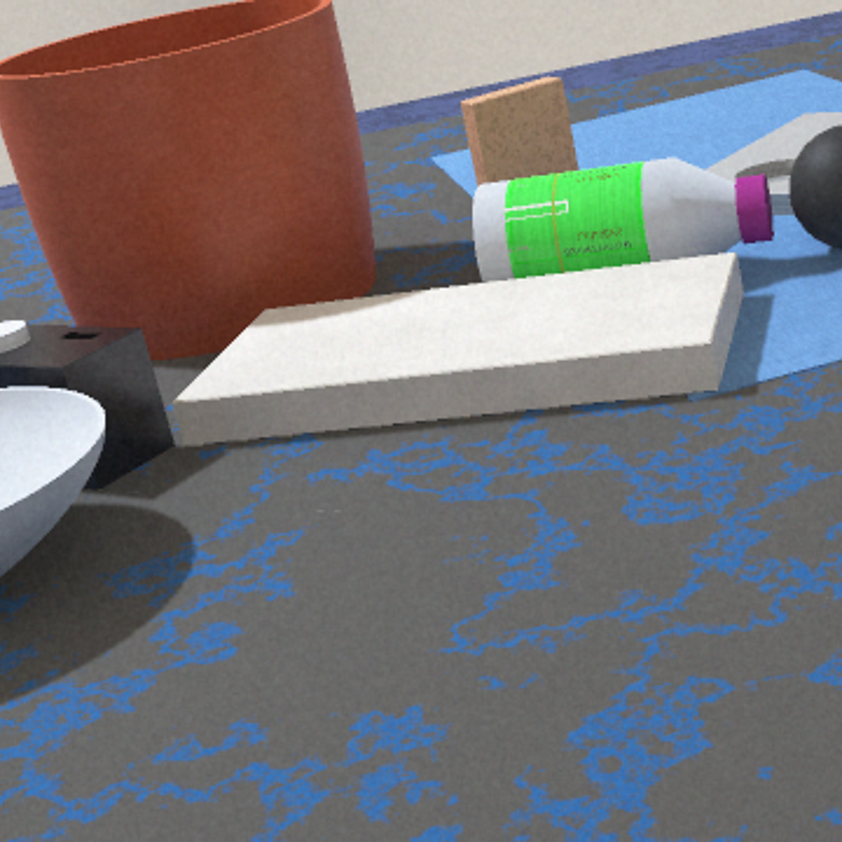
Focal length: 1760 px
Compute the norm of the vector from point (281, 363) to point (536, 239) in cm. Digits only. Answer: 13.1
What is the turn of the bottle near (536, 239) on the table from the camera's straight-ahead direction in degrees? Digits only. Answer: 72
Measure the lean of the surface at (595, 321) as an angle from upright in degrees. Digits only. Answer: 90
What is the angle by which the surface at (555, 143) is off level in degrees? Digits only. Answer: 90
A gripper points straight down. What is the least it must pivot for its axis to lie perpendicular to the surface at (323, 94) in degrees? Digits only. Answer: 89
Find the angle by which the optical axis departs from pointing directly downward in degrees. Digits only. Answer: 70
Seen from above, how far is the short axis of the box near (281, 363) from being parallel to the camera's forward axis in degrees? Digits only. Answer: 15
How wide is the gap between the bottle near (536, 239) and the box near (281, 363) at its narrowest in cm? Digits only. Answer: 0.7
